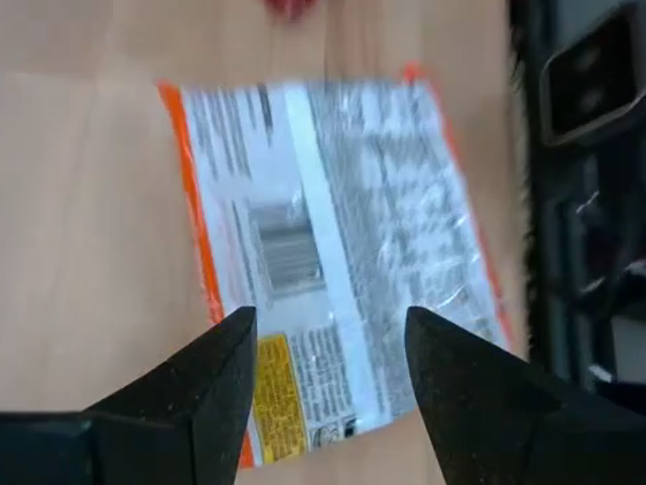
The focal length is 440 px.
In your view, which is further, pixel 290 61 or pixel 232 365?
pixel 290 61

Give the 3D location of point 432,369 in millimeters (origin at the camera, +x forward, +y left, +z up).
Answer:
(90, -22, -26)

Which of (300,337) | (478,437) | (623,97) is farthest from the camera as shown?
(623,97)

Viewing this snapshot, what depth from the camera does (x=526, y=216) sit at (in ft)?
0.73

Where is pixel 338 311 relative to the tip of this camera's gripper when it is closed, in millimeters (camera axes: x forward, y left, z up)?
(42, -4, -4)

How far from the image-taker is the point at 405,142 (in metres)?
0.17

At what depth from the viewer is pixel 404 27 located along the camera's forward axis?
22.9cm

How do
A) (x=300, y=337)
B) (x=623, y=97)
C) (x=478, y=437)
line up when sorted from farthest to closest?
(x=623, y=97) > (x=300, y=337) > (x=478, y=437)

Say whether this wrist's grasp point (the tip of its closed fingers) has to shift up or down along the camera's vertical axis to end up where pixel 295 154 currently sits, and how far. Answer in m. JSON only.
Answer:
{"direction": "up", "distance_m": 0.052}

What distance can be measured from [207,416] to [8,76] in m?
0.19

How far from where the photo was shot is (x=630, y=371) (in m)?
0.21

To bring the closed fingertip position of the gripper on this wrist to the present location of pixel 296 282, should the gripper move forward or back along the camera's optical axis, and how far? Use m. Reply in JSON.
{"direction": "forward", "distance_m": 0.039}

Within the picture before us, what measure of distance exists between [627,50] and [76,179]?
0.22m

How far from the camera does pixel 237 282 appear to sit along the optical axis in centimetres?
14.4

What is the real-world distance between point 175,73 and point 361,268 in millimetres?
123

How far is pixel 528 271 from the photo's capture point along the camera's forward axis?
21.6 cm

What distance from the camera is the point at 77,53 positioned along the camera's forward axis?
0.18m

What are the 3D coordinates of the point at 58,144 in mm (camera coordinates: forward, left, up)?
(173, 110, 41)

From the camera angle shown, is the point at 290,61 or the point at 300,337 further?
the point at 290,61

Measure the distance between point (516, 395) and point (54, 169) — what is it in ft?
0.59

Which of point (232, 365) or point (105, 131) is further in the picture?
point (105, 131)

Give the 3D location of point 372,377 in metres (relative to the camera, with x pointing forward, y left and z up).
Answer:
(0.152, -0.017, -0.047)

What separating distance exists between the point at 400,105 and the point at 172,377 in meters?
0.15

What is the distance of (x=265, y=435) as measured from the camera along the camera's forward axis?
0.14 metres

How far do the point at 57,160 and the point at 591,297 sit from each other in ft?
0.80

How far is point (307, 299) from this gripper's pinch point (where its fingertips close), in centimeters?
3.9

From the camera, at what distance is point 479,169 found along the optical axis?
22.4cm
